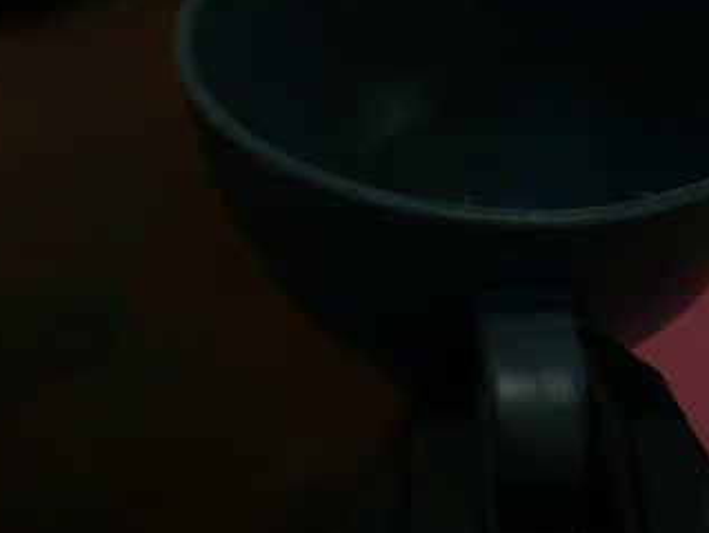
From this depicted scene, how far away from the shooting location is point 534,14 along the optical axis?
17.1cm

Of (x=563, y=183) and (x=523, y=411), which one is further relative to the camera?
(x=563, y=183)

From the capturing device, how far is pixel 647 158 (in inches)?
6.58

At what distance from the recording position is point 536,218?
0.304 ft

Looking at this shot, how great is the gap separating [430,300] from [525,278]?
1.2 cm

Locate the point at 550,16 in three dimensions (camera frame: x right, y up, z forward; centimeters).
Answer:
(3.7, 4.8, 17.0)

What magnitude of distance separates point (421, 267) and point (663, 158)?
0.08 m

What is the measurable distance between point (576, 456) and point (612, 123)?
3.95 inches

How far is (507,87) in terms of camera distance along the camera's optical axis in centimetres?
17.9

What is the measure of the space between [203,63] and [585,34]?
0.246 ft

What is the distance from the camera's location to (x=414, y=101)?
18.0 cm

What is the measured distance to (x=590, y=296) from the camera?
0.341ft

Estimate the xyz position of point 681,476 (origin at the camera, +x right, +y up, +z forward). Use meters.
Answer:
(0.028, -0.018, 0.076)

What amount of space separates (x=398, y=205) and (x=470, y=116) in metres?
0.09

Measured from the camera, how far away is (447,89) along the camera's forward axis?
0.590 feet

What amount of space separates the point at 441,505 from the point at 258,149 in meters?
0.05

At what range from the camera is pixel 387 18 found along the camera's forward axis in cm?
17.3

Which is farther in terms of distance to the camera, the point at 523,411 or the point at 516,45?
the point at 516,45

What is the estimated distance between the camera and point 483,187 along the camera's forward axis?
0.18m

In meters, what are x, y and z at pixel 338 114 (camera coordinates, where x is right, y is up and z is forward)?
(-0.003, 0.029, 0.175)
